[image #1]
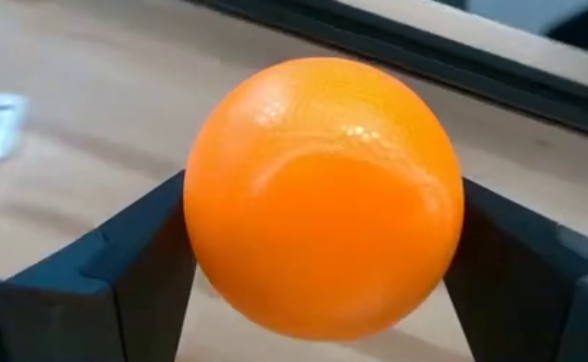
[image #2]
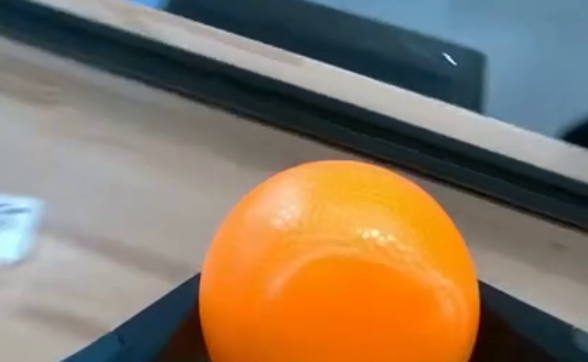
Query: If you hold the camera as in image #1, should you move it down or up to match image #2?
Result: up
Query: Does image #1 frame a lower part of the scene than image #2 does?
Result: yes
